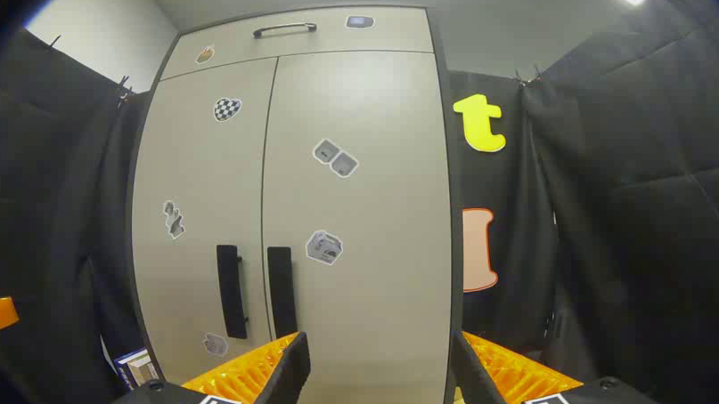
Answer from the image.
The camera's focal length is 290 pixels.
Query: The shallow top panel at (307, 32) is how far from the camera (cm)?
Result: 41.7 cm
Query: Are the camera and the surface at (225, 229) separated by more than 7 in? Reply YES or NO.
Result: YES
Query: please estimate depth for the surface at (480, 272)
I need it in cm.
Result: 90.6 cm
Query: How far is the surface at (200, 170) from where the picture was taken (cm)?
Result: 37.9 cm
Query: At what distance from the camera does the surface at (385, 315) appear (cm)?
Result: 34.4 cm
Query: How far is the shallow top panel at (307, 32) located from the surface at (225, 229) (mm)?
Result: 393 mm
